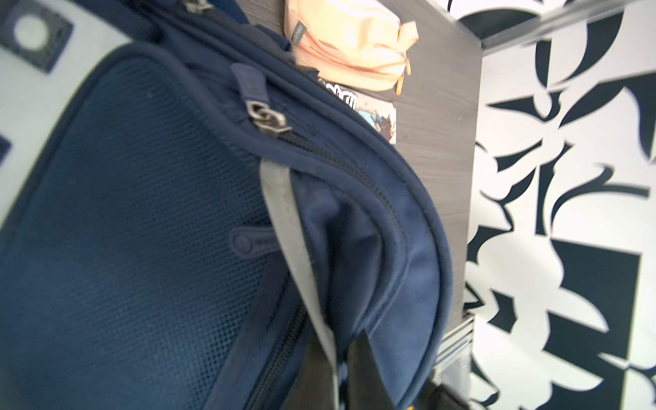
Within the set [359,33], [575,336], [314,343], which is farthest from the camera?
[575,336]

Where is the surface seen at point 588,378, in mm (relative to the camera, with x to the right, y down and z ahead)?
(565, 382, 511)

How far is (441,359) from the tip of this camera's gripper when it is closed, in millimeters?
677

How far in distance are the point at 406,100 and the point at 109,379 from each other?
49.6 centimetres

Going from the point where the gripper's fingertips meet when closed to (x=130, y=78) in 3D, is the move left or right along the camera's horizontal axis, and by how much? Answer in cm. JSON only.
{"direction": "left", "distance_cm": 9.0}

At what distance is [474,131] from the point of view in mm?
630

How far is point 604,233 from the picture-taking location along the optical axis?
48.9 cm

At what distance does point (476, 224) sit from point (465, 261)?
11.8cm

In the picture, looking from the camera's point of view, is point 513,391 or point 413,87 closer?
point 413,87

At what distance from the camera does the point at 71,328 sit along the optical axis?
10.9 centimetres

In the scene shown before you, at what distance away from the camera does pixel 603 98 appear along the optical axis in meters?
0.491

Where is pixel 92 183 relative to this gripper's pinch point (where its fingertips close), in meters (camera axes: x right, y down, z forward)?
(-0.116, -0.056, 0.015)

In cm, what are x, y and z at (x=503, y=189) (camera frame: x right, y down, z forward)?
(46.9, -1.9, 64.0)

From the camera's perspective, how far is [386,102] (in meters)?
0.414

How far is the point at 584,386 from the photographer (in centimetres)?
51.6

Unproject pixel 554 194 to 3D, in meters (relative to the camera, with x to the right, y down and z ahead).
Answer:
(0.530, -0.003, 0.555)

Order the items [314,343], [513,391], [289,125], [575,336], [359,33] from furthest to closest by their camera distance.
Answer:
[513,391], [575,336], [359,33], [289,125], [314,343]

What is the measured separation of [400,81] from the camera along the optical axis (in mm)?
430

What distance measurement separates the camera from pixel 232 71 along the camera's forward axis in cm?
10.4

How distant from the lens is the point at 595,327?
1.642ft

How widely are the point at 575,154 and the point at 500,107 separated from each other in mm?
208

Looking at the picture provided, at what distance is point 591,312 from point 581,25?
0.606 m

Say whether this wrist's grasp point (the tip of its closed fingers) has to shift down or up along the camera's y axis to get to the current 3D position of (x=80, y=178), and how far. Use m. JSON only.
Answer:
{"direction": "up", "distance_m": 0.059}

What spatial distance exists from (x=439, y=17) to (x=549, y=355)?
794mm

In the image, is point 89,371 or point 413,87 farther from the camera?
point 413,87

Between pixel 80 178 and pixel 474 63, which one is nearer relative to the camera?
pixel 80 178

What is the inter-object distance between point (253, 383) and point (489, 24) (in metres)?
0.803
